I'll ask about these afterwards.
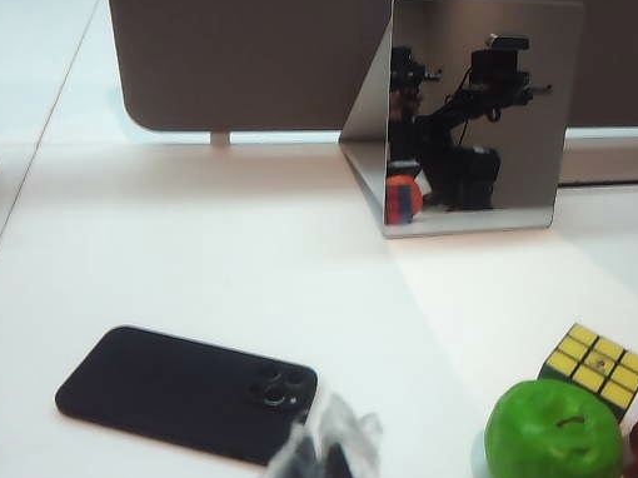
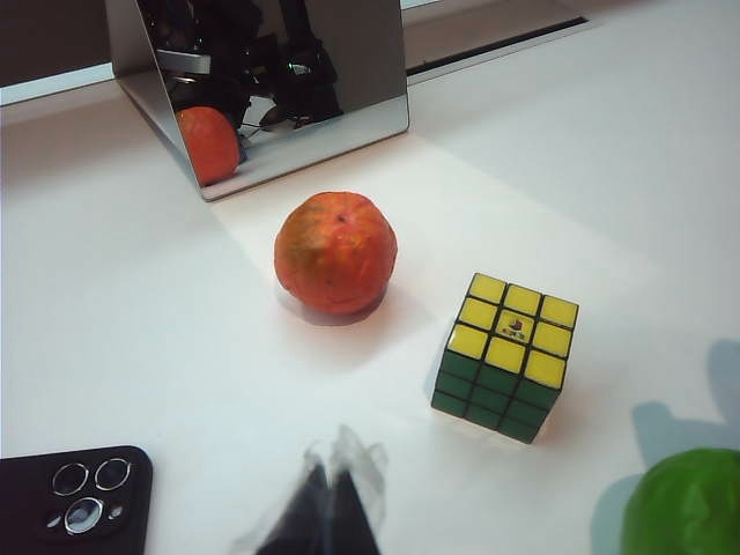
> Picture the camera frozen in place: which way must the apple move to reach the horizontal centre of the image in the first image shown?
Left
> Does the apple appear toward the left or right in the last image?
Right
